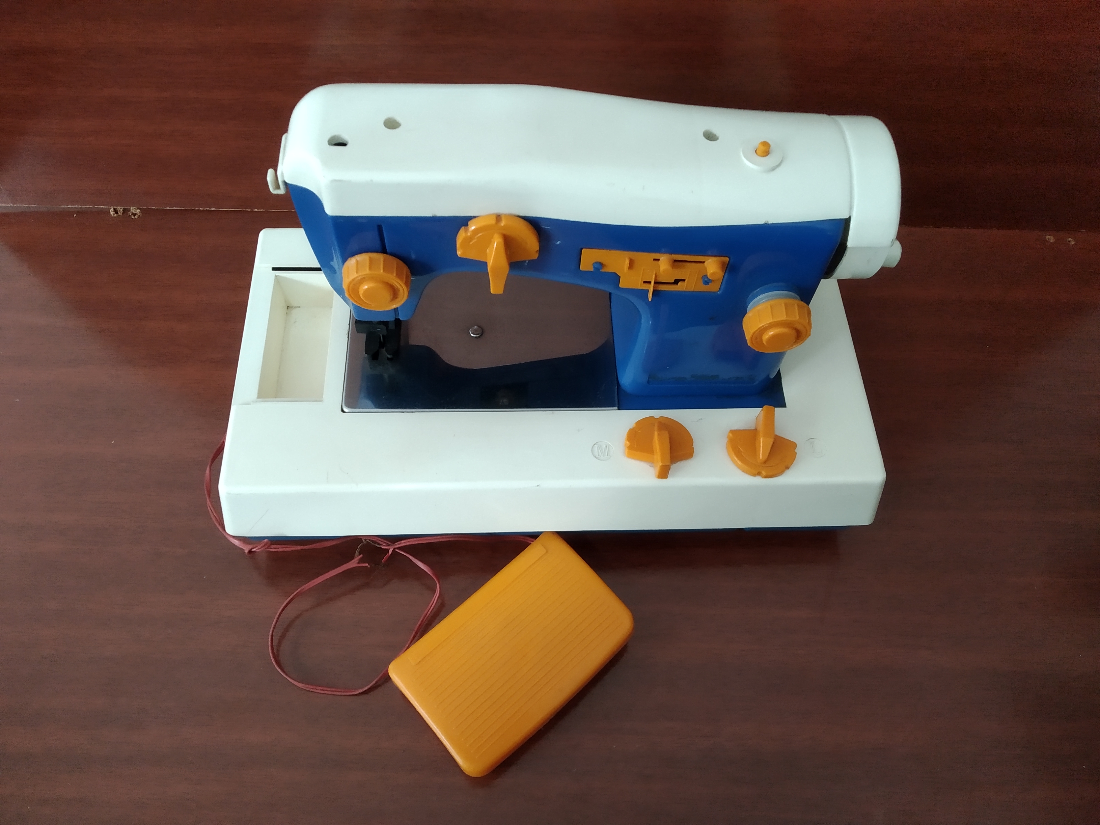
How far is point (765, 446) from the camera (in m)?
0.353
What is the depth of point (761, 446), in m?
0.353
